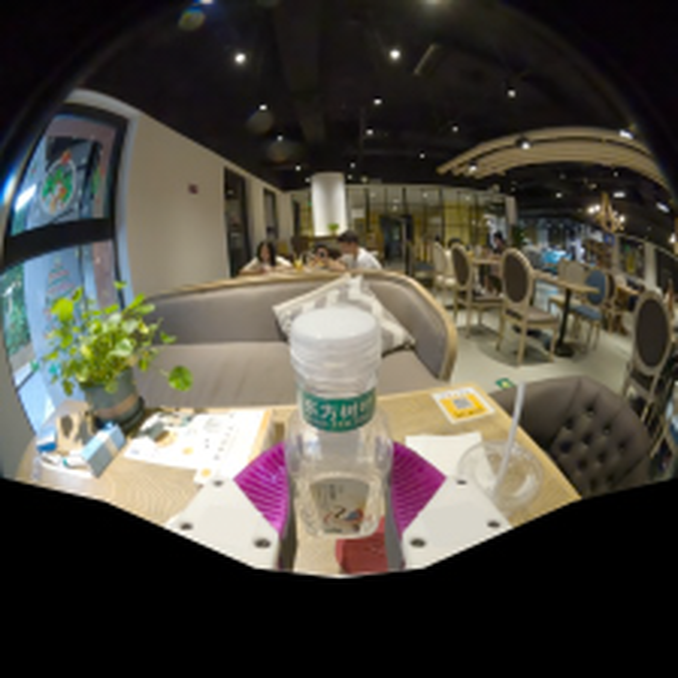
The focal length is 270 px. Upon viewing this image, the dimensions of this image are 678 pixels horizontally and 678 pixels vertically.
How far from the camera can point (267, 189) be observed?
189.17 inches

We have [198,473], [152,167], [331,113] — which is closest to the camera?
[198,473]

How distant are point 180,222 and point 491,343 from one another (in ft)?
10.847

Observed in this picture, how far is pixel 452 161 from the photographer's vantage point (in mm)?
4193

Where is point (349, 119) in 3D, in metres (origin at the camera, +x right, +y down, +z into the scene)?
(0.158, -3.416, 3.054)

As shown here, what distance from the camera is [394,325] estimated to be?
114.9 cm

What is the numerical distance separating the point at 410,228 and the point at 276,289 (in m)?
5.290

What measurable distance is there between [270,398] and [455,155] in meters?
5.620

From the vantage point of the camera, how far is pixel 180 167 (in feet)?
5.862

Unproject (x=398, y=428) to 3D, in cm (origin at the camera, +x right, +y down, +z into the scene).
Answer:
(9.5, 14.7, 40.7)

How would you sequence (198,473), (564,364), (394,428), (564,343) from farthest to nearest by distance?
(564,343) → (564,364) → (394,428) → (198,473)

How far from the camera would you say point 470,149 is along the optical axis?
135.76 inches

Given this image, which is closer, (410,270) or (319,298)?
(319,298)

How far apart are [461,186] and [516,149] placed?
7.951ft

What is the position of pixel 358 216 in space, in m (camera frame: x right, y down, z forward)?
(0.440, -2.791, 5.621)

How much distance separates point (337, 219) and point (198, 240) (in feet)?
9.904

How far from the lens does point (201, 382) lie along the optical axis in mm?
965

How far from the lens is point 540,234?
4.648 meters

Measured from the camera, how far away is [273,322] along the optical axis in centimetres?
132.7

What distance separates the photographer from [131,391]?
39.7cm

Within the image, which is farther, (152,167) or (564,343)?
(564,343)

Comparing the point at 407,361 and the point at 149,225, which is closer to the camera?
the point at 407,361

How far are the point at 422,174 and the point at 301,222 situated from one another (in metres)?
3.119
